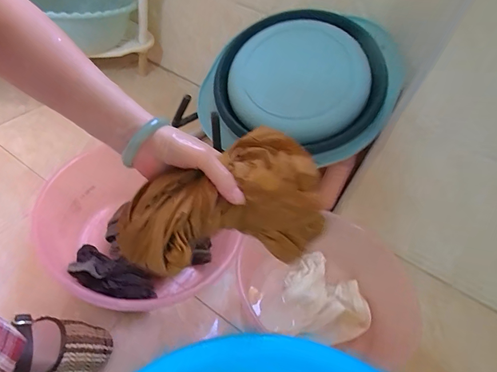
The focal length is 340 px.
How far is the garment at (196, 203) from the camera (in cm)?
36.8
